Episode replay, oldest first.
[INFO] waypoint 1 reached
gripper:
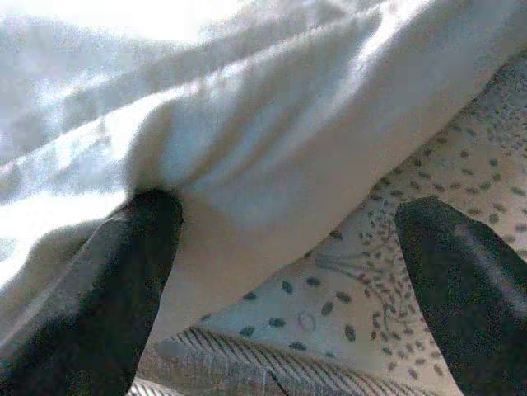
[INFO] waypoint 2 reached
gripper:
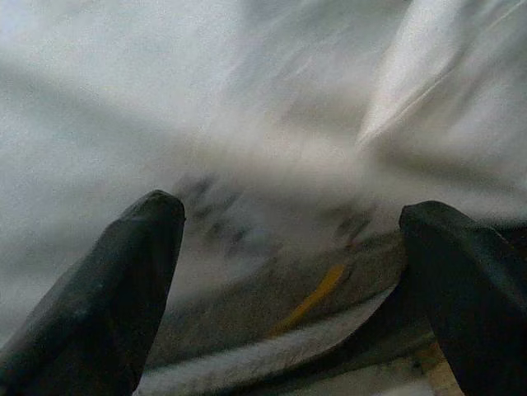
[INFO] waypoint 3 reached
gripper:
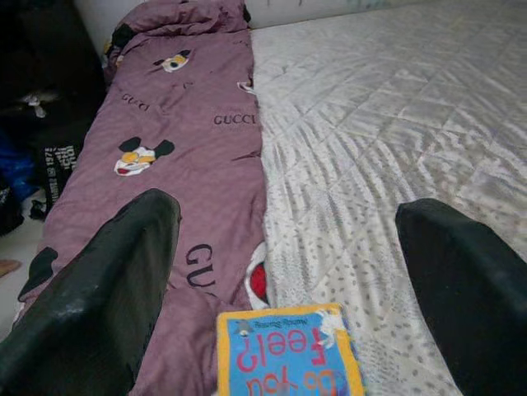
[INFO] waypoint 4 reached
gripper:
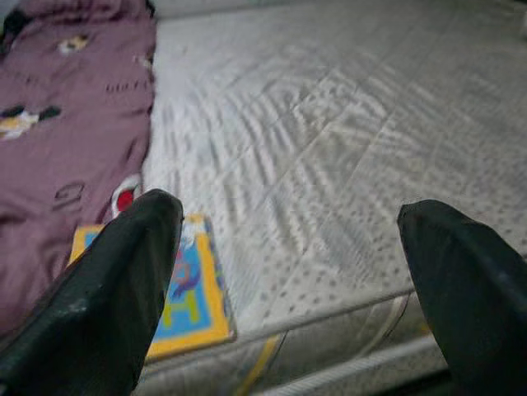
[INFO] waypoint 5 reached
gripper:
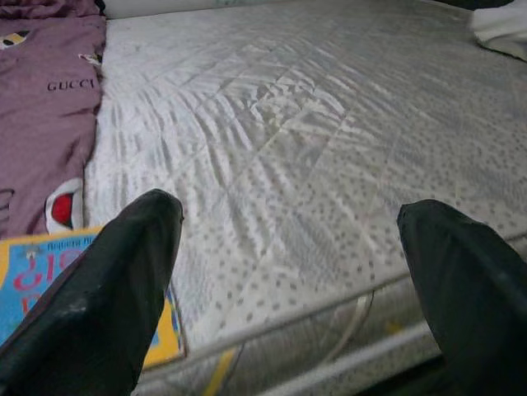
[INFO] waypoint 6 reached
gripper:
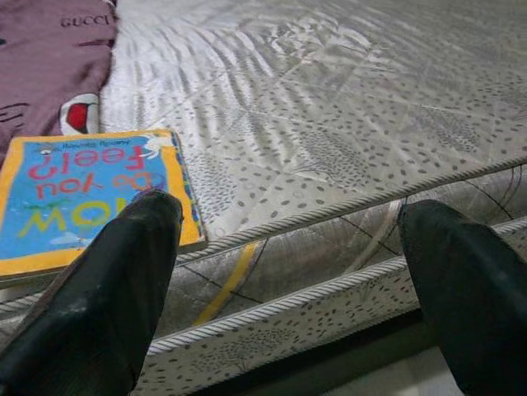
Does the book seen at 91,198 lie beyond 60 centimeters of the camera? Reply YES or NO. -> NO
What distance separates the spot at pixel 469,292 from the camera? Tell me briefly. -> It's about 6.9 centimeters away.
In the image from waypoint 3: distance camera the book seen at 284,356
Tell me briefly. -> 39.8 centimeters, roughly.
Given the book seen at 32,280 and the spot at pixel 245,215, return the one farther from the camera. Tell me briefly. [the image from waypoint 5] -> The spot at pixel 245,215 is farther.
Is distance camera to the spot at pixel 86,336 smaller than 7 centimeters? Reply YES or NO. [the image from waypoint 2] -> YES
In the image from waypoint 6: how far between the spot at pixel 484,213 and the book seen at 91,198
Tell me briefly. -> About 39.1 centimeters apart.
